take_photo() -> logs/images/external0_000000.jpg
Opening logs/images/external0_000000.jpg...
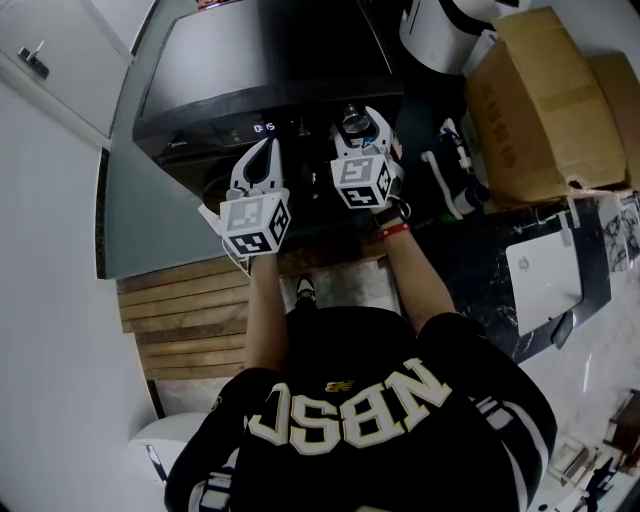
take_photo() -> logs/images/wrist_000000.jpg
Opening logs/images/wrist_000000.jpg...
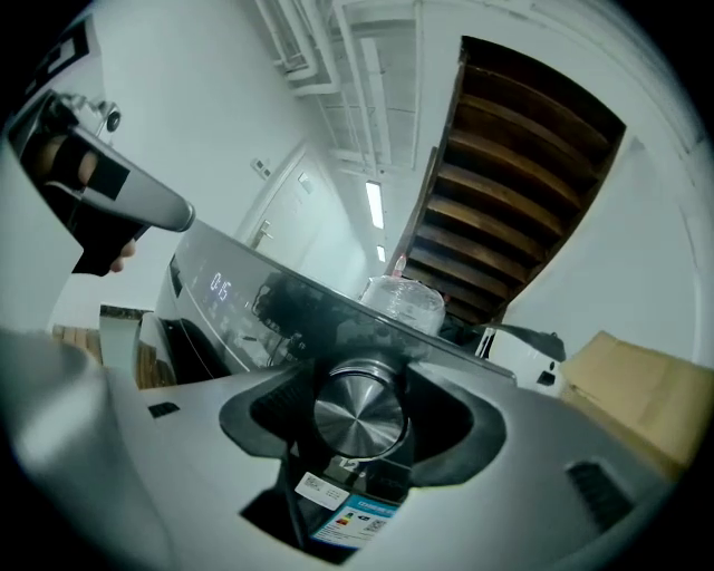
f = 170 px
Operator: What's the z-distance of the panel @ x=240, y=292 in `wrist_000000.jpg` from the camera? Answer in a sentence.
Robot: That's 14.2 centimetres.
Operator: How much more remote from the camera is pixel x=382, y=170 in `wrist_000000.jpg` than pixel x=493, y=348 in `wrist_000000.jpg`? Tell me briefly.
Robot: 122.2 centimetres farther.
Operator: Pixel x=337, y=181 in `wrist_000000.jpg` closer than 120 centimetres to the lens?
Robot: No
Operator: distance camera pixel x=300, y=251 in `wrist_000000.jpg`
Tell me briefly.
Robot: About 216.3 centimetres from the camera.
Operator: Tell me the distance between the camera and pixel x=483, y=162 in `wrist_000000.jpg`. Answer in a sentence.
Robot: I'd estimate 87.1 centimetres.
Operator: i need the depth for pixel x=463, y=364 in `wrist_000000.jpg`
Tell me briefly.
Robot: Depth: 8.8 centimetres.
